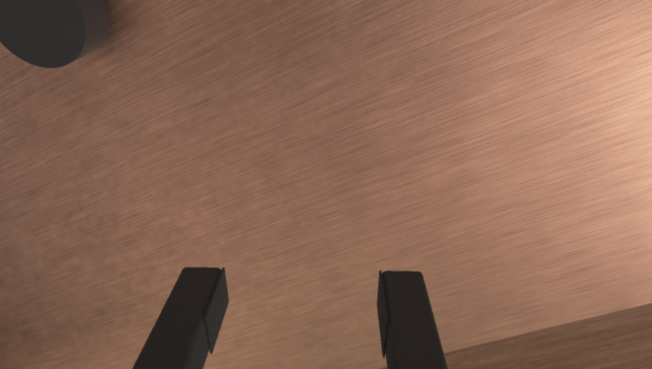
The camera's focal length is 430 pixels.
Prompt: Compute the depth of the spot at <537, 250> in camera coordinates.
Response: ~217 millimeters

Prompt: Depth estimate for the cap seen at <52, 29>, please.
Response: ~155 millimeters

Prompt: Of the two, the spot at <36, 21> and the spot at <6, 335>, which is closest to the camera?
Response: The spot at <36, 21>

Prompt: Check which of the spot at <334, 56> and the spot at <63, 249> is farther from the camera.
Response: The spot at <63, 249>

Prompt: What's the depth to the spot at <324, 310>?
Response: ~247 millimeters

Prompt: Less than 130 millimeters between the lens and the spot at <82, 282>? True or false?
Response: False

